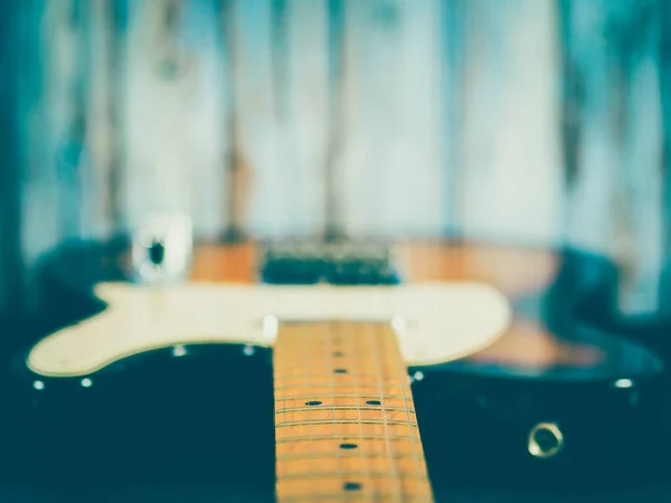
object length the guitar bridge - 0.077 m
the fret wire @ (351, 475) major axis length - 0.052 m
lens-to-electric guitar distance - 0.441 m
